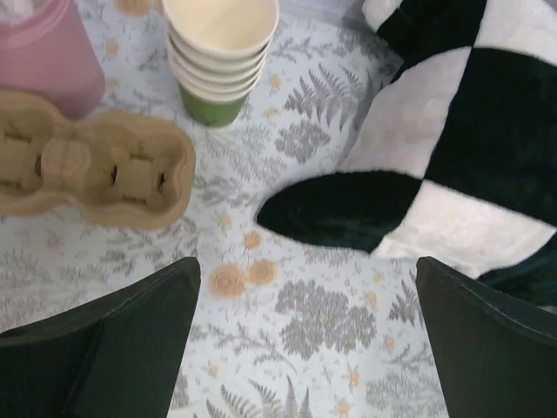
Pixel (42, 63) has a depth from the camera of 13 in.
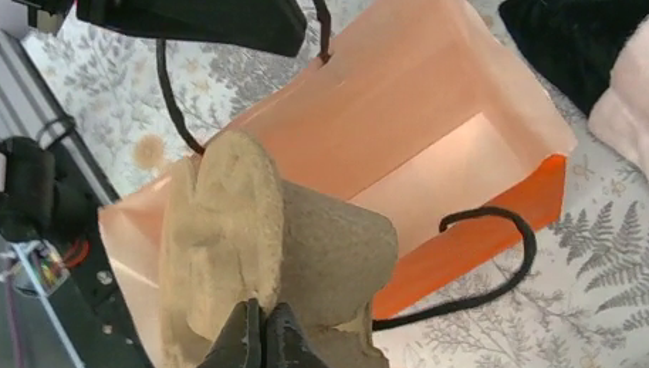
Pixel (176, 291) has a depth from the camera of 7 in.
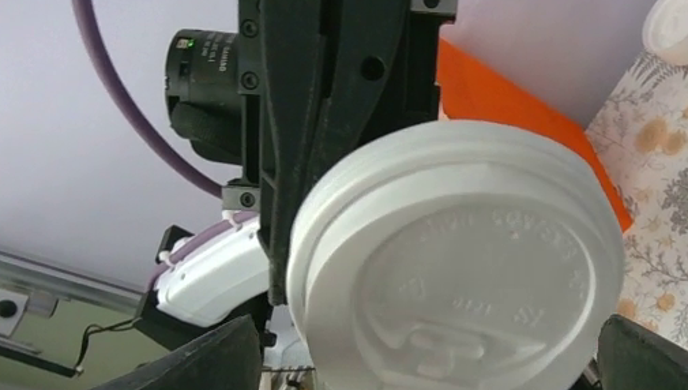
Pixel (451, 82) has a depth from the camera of 25 in.
